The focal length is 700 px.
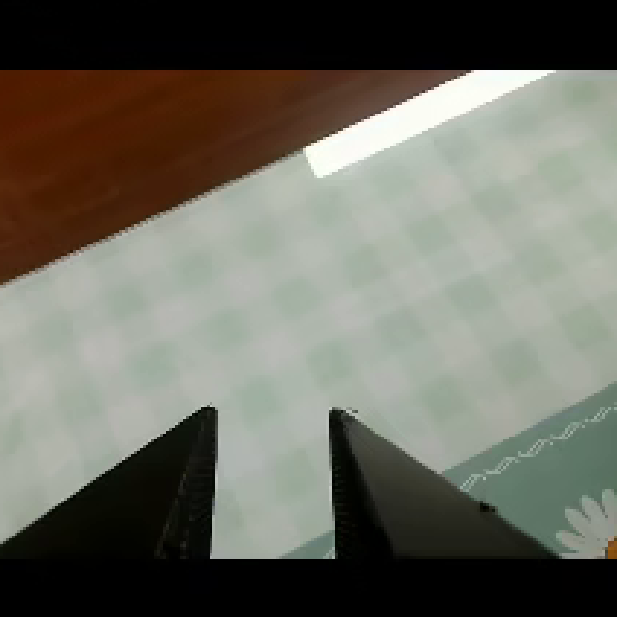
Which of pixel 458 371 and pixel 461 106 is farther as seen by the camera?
pixel 461 106

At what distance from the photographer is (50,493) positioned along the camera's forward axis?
2.071ft

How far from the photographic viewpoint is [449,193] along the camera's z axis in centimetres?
73.9

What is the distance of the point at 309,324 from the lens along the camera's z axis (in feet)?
2.255

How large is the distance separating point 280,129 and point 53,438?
397 mm

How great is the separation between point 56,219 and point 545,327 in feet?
1.676

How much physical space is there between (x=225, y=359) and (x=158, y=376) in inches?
2.63

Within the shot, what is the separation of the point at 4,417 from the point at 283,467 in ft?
0.903

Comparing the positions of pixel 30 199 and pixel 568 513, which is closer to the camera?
pixel 568 513

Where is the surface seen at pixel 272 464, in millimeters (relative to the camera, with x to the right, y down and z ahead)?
(-33, 142, 635)

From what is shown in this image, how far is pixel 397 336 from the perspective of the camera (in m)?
0.680

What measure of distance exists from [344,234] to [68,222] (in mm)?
295

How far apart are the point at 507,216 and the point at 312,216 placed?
7.86 inches

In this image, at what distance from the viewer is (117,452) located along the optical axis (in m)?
0.645

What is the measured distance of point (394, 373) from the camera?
0.665m

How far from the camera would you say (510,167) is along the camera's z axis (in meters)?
0.749

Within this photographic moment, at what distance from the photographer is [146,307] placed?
0.702 meters

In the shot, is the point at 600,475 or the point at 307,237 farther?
the point at 307,237

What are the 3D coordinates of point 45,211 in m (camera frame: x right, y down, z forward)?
(-0.277, -0.103, 0.729)

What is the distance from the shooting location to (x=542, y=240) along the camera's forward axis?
714 mm

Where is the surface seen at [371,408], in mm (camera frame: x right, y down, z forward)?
(58, 94, 652)
